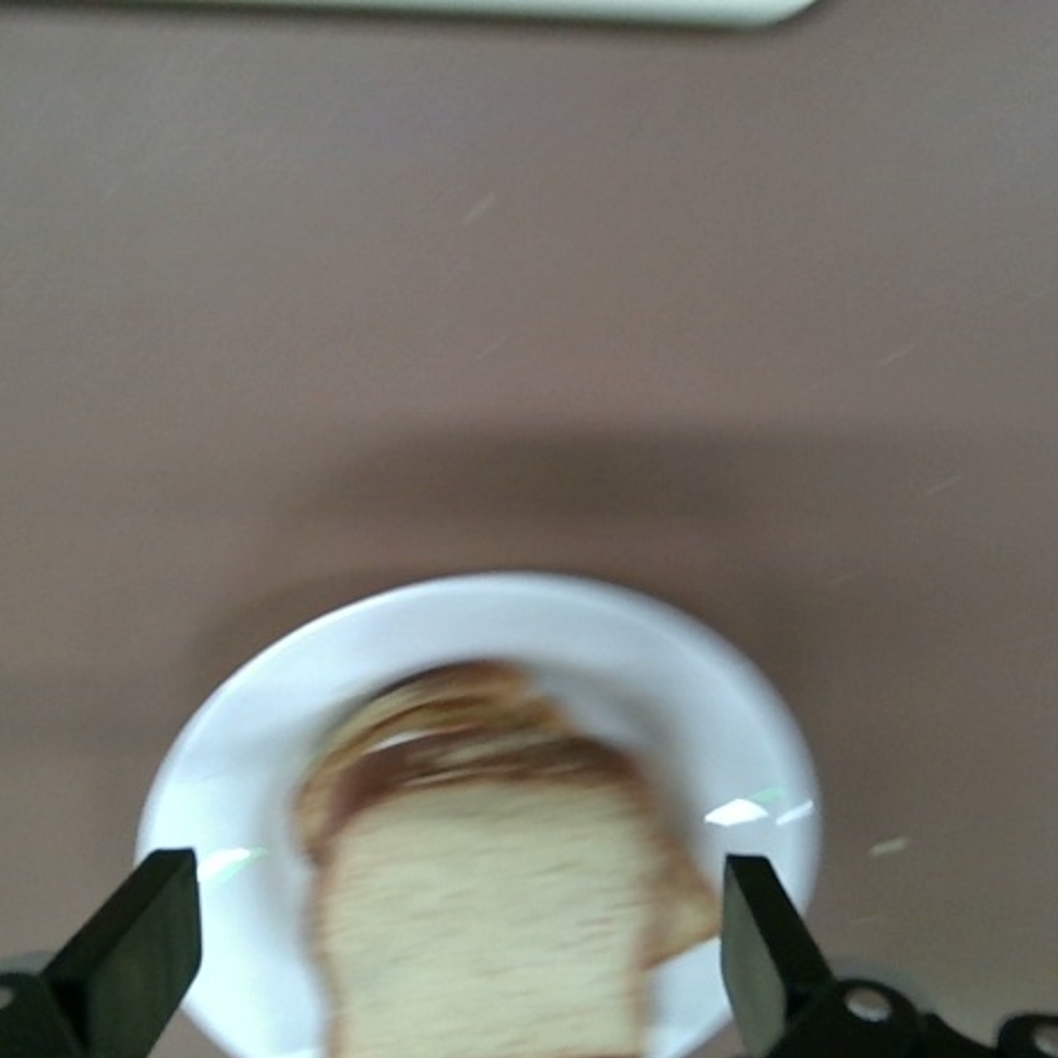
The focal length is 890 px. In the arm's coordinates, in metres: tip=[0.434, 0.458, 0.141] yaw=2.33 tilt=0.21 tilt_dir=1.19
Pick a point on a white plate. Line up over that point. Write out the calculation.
White plate: at (479, 644)
Where the gripper would land: (455, 632)
Offset right in the image ~ 0.007 m
Offset up in the image ~ -0.005 m
Image right, in the arm's axes = (cos(yaw), sin(yaw)) = (cos(2.33), sin(2.33)) = (-0.688, 0.725)
Image up, in the arm's axes = (-sin(yaw), cos(yaw)) = (-0.725, -0.688)
Move = offset right * image right + offset up * image up = 0.007 * (-0.688, 0.725) + (-0.005) * (-0.725, -0.688) = (-0.001, 0.009) m
Target = tip + move = (0.434, 0.458) + (-0.001, 0.009) = (0.433, 0.467) m
Length of the move = sqrt((-0.001)**2 + 0.009**2) = 0.009 m
Lined up before moving (within 0.02 m)? 0.009 < 0.02, so yes
